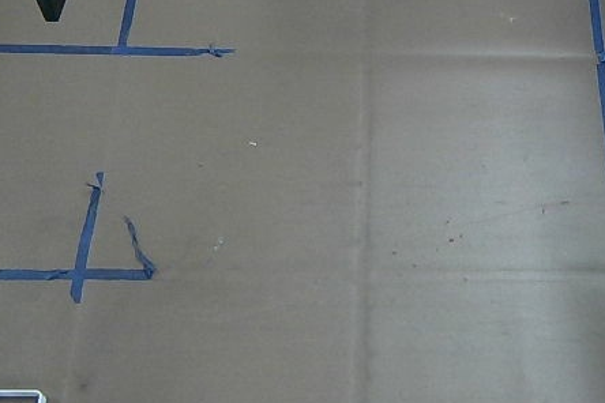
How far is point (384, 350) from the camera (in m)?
0.821
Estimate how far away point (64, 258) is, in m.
0.848
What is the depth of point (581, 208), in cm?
89.8
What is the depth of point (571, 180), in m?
0.911
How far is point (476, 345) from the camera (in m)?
0.826
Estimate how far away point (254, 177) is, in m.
0.900
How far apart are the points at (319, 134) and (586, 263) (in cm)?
28.4
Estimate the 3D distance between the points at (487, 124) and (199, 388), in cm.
36.3
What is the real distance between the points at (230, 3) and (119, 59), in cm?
12.7
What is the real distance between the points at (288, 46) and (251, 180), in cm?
15.5
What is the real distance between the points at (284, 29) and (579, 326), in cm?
42.4
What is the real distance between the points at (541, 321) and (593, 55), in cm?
29.7
